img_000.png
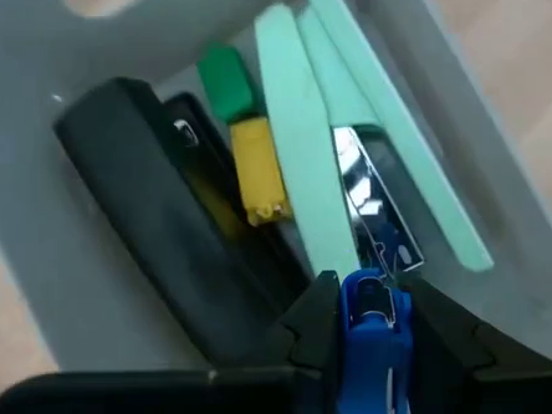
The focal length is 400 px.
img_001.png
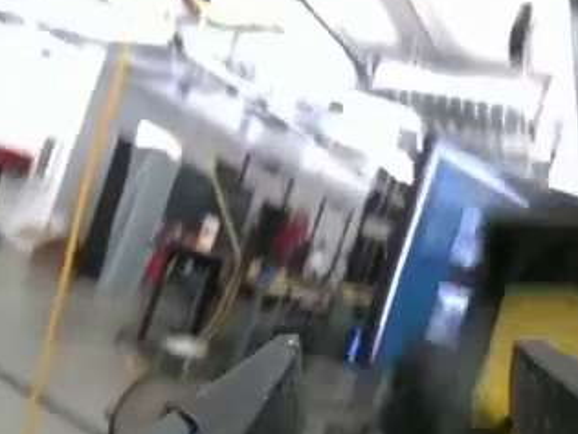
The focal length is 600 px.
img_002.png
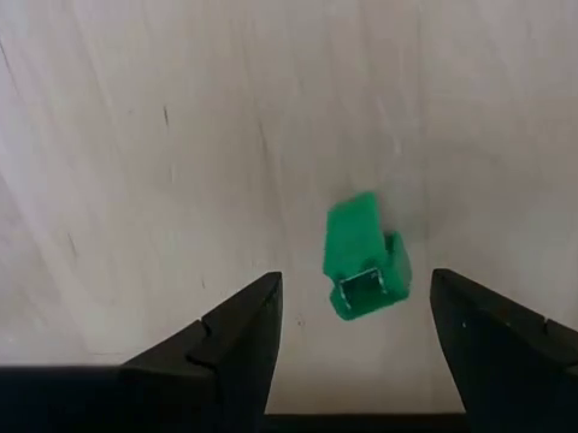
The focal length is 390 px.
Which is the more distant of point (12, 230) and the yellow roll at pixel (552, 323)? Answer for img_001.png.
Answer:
point (12, 230)
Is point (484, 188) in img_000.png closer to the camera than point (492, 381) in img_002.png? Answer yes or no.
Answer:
No
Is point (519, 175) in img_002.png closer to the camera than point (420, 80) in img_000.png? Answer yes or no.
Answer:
Yes
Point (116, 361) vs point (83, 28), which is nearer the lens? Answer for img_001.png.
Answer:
point (116, 361)
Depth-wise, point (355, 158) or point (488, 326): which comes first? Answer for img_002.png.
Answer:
point (488, 326)
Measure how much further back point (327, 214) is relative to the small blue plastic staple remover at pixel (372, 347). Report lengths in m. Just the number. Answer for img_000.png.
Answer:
0.067
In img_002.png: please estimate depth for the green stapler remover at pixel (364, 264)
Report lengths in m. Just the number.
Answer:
0.098
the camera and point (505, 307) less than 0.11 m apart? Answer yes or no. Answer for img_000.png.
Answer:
No
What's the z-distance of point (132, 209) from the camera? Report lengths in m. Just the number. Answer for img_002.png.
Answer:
0.137
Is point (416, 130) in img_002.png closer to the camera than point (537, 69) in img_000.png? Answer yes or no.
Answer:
Yes
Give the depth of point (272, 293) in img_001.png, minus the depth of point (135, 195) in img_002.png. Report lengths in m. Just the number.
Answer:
4.865
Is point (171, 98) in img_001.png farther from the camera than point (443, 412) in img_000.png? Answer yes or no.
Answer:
Yes
